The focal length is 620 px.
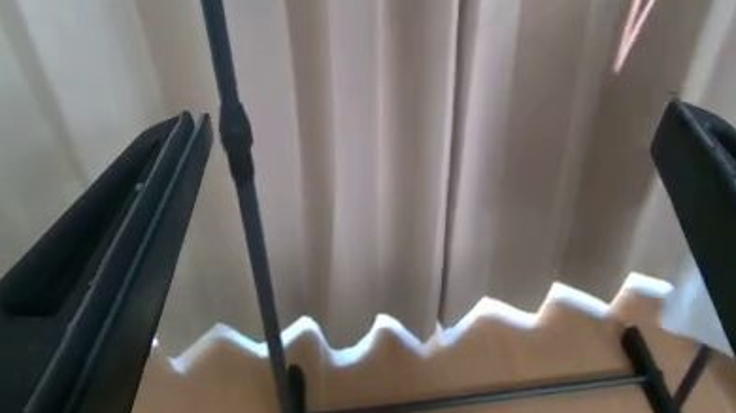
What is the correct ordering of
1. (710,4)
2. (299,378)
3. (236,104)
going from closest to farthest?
(236,104) < (710,4) < (299,378)

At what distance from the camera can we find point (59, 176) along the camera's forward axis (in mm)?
1070

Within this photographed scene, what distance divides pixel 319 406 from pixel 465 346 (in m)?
0.355

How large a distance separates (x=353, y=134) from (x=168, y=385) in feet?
2.504

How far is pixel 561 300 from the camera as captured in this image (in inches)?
60.00

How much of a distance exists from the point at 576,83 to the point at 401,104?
296mm

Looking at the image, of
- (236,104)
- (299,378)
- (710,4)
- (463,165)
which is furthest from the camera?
(299,378)

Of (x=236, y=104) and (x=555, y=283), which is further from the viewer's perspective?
(x=555, y=283)

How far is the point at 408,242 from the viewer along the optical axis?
1.238 metres

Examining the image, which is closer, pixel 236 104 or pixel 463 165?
pixel 236 104

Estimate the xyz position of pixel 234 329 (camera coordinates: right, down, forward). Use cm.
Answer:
(-30.5, 27.6, 144.7)

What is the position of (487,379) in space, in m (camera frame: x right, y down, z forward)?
(0.263, 0.379, 1.390)

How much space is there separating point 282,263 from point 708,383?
3.150ft

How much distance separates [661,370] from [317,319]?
0.772m

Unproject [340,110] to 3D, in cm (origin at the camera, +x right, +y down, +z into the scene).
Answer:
(-4.6, -16.0, 100.6)

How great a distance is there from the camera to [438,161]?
106.4 centimetres

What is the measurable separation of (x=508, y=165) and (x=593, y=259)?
403 mm

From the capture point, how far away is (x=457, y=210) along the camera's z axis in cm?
115.1

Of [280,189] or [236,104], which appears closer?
[236,104]

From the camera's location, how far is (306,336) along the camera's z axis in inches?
58.63

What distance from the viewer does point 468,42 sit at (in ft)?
2.981

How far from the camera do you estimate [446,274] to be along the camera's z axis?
1286 millimetres

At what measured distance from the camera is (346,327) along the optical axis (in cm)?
141.9
